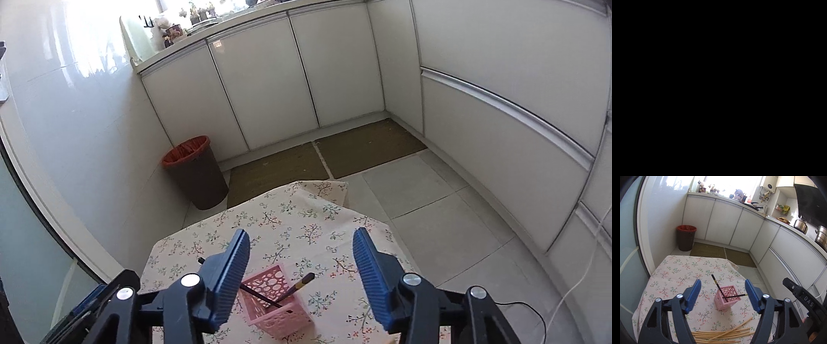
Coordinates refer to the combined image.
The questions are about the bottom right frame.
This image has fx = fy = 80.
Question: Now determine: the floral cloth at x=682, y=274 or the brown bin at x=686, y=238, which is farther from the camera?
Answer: brown bin

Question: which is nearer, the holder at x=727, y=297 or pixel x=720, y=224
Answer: holder at x=727, y=297

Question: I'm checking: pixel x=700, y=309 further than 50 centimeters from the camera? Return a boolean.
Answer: false

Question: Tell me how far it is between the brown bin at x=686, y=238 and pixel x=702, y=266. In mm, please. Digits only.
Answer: 569

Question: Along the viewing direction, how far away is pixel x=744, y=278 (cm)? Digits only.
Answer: 54

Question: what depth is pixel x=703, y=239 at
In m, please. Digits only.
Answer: 1.20

